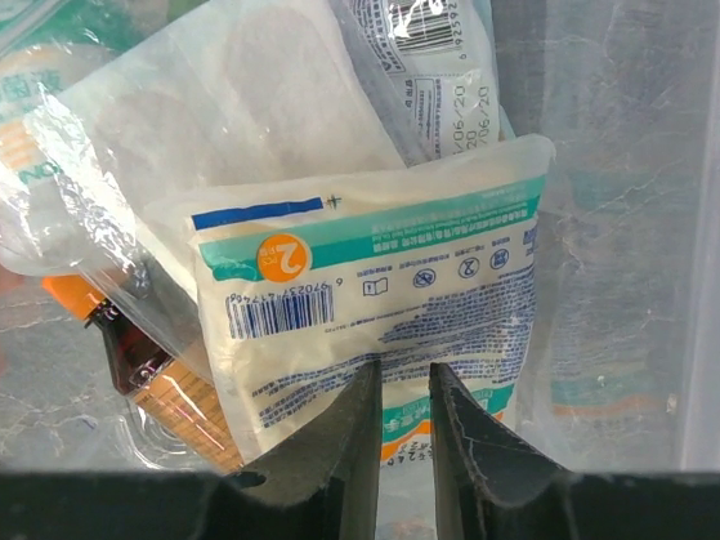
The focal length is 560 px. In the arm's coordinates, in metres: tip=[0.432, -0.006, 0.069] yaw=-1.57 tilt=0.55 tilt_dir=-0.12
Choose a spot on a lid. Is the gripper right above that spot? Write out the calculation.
Lid: pixel (81, 303)
Going straight down, the gripper lands at: (404, 373)
Offset right in the image ≈ -0.093 m
Offset up in the image ≈ 0.014 m
Image right, in the arm's axes = (cos(yaw), sin(yaw)) = (cos(-1.57), sin(-1.57)) = (0.001, -1.000)
Image up, in the arm's axes = (-sin(yaw), cos(yaw)) = (1.000, 0.001)
Move = offset right · image right + offset up · image up = -0.093 · (0.001, -1.000) + 0.014 · (1.000, 0.001) = (0.014, 0.093) m
Goal = tip + move = (0.432, -0.006) + (0.014, 0.093) = (0.446, 0.087) m
Distance to move = √(0.014² + 0.093²) = 0.094 m
Lined up (within 0.02 m)? 0.094 ≥ 0.02, so no
